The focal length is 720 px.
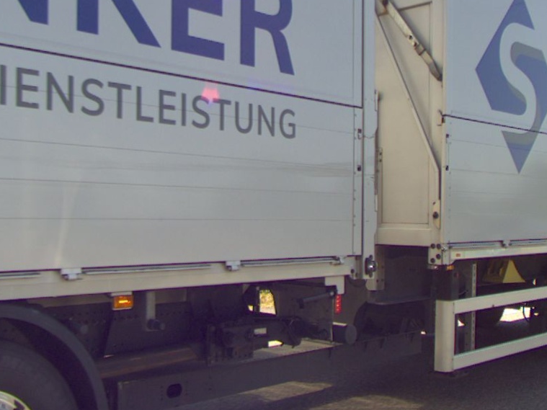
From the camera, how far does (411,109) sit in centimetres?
581

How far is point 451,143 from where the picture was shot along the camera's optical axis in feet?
17.9

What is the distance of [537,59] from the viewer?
621 cm

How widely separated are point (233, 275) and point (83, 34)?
1.29 m

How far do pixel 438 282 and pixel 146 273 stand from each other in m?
3.65

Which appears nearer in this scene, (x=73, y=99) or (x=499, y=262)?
(x=73, y=99)

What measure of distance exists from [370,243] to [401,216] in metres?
1.23

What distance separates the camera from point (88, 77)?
302 centimetres

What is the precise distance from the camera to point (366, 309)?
6362 millimetres

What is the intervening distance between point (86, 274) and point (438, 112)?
3.46m

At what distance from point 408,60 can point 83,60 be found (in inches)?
134

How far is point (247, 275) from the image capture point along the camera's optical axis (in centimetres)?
358

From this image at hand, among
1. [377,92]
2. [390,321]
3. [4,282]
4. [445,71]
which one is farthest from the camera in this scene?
[390,321]

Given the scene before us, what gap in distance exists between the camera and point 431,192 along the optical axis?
5648 millimetres

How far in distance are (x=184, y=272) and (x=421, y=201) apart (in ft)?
9.63

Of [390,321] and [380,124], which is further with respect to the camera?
[390,321]

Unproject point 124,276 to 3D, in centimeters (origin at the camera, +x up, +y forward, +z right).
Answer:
(-29, 301, -64)

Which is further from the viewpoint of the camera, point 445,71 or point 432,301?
point 432,301

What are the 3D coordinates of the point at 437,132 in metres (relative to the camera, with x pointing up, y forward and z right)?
(0.53, 5.60, 1.22)

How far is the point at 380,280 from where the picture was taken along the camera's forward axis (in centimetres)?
625

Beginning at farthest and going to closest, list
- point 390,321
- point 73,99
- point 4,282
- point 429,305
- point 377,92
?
point 390,321
point 429,305
point 377,92
point 73,99
point 4,282

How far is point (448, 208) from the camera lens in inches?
219

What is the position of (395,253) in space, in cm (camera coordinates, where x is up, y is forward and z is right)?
(-37, 575, 94)
